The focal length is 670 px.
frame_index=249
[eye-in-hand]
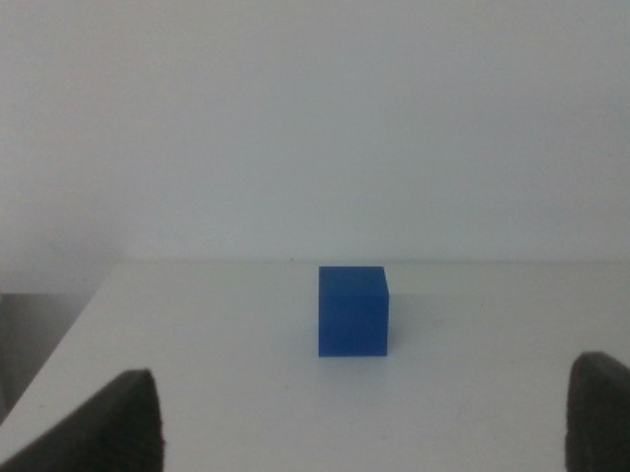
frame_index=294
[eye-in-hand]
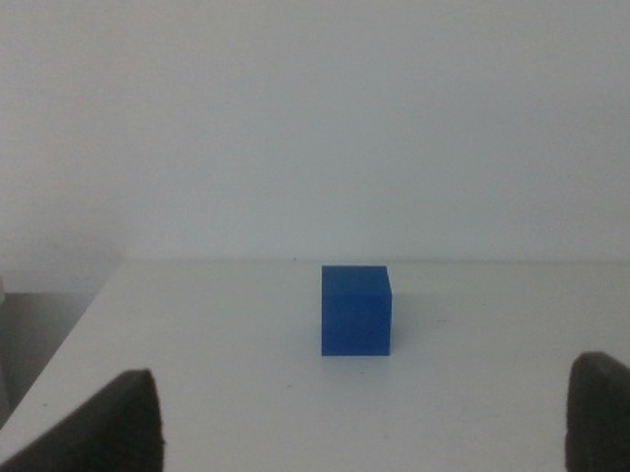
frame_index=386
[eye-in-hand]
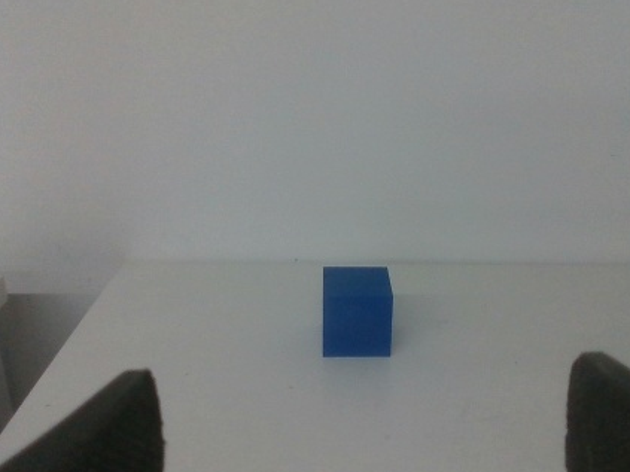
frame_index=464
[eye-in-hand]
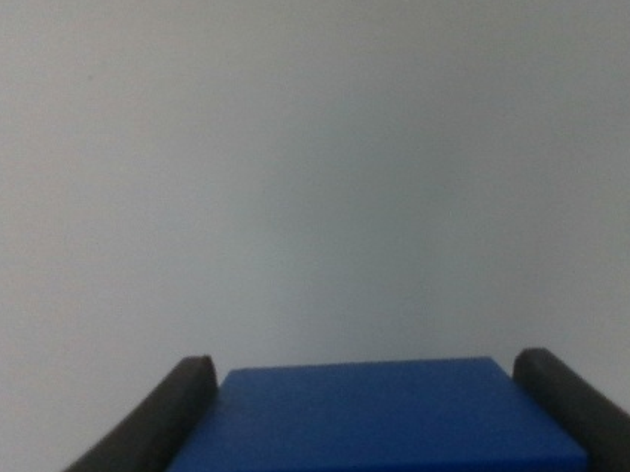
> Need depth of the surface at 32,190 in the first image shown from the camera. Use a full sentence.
Seen from the camera, the surface at 32,190 in the first image shown lies at a depth of 64.5 cm.
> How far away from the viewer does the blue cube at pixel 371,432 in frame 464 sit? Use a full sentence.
Measured from the camera, the blue cube at pixel 371,432 in frame 464 is 10.2 cm away.
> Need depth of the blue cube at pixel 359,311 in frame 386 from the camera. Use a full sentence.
The distance between the lens and the blue cube at pixel 359,311 in frame 386 is 47.6 cm.
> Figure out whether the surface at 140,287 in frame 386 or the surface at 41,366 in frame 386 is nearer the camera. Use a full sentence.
Of the two, the surface at 41,366 in frame 386 and the surface at 140,287 in frame 386, the one nearest the camera is the surface at 140,287 in frame 386.
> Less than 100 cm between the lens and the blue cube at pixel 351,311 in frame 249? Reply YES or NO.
YES
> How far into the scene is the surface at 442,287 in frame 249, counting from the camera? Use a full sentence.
The depth of the surface at 442,287 in frame 249 is 59.7 cm.
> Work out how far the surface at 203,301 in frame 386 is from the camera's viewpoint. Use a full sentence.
The distance between the lens and the surface at 203,301 in frame 386 is 59.1 cm.
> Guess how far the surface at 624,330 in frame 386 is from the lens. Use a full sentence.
The surface at 624,330 in frame 386 has a depth from the camera of 51.9 cm.
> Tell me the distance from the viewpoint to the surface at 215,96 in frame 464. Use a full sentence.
The distance between the lens and the surface at 215,96 in frame 464 is 16.0 cm.
